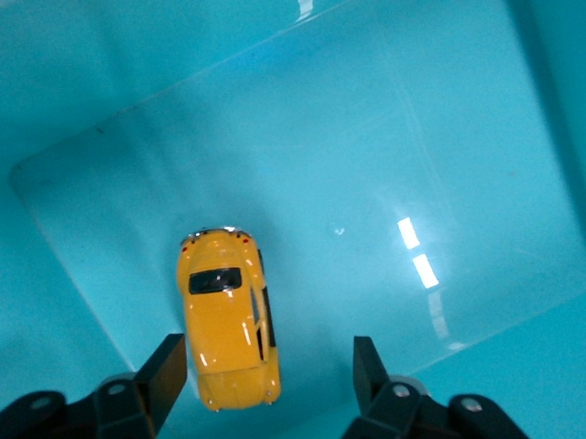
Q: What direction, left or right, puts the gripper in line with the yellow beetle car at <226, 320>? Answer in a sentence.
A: In this image, the yellow beetle car at <226, 320> sits on the gripper's left.
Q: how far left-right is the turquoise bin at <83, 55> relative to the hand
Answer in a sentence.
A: For the fingers to line up with the turquoise bin at <83, 55>, the hand should shift 6.8cm to the left.
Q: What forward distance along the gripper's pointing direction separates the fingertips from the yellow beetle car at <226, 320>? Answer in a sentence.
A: Moving straight along its axis, the tool tip reaches the level of the yellow beetle car at <226, 320> after 1.1cm.
